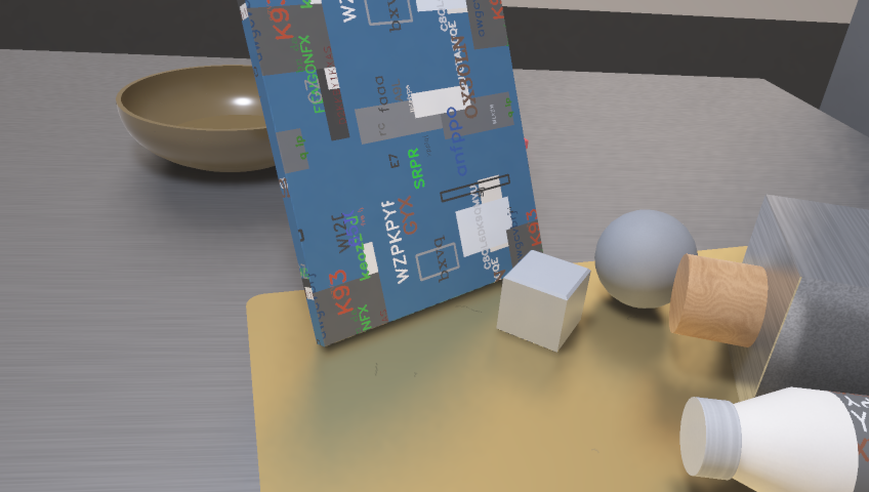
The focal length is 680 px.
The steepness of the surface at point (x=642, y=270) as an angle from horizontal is 76 degrees.
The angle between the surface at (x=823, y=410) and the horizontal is 8 degrees.
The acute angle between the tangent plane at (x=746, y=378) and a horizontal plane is 90 degrees.
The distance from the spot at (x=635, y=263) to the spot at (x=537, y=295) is 59 millimeters.
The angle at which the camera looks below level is 30 degrees.
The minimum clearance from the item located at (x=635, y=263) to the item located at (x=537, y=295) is 17 millimeters.
